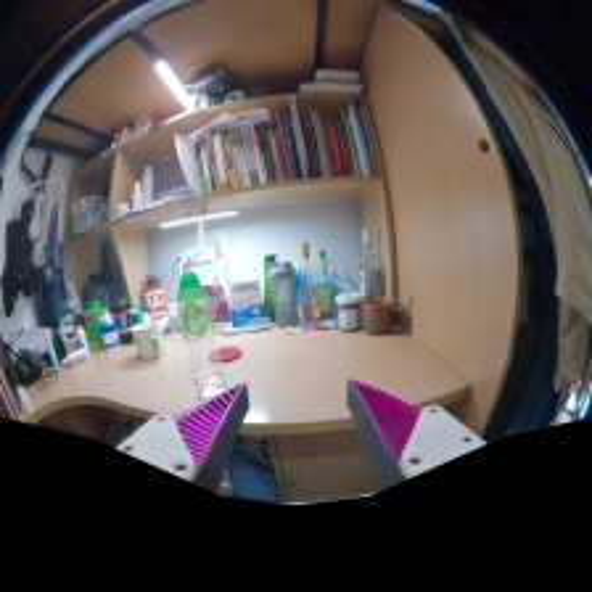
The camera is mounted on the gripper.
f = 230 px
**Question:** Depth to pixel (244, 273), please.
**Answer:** About 1.04m from the camera.

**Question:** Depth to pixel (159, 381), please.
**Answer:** About 0.43m from the camera.

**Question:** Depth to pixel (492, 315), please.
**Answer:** About 0.26m from the camera.

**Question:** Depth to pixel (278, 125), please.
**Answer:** About 0.61m from the camera.

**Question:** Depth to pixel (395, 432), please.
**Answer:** About 0.08m from the camera.

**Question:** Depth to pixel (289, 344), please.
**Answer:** About 0.63m from the camera.

